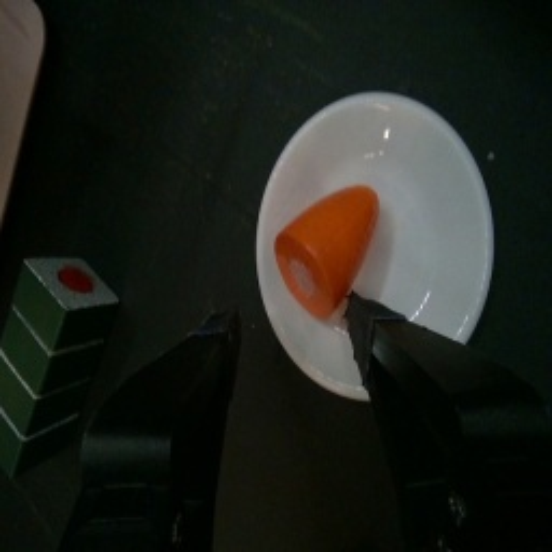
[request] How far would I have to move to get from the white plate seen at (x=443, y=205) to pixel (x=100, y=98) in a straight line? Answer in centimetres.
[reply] About 20.2 cm.
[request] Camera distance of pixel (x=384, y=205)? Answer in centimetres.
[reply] About 14.5 cm.
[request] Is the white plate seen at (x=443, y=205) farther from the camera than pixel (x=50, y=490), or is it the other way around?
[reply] Pixel (x=50, y=490).
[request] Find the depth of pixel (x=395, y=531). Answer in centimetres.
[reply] About 14.8 cm.
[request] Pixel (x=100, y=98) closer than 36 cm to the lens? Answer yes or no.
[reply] Yes.
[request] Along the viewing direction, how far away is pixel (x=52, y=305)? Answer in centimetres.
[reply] About 17.6 cm.
